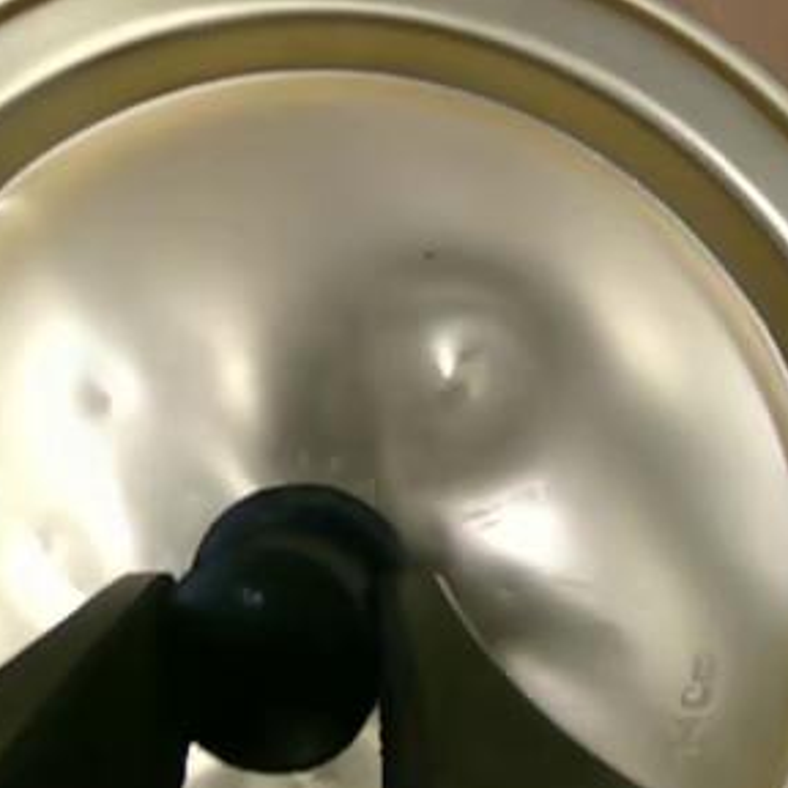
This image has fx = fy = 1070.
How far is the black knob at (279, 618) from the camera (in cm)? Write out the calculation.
Physical size ≈ 3.4 cm
Endpoints: (255, 769), (301, 486)
Size in pixels = √((301 − 255)² + (769 − 486)²) = 287 px
Distance from the camera = focal length × physical size ÷ size in pixels = 1070 × 3.4 ÷ 287 = 12.7 cm
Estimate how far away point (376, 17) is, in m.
0.15
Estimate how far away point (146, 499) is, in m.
0.15
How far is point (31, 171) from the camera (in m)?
0.16
